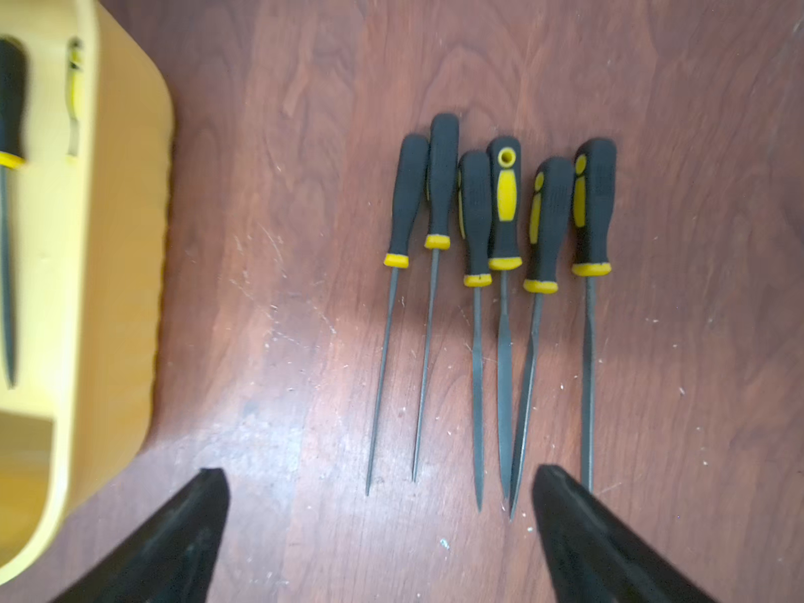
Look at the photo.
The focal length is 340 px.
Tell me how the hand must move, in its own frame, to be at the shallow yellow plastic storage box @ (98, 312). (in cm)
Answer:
left 11.3, up 2.3, forward 5.3
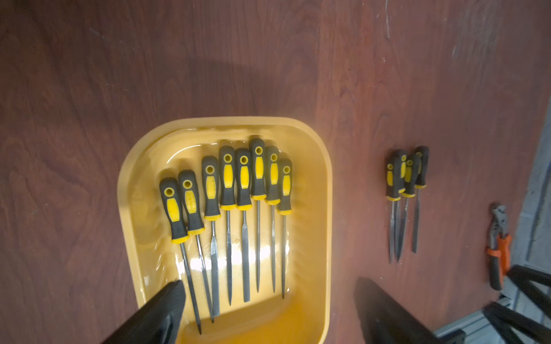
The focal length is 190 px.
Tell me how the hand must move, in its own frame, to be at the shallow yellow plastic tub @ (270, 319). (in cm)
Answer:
left 0.1, down 17.4, forward 7.9
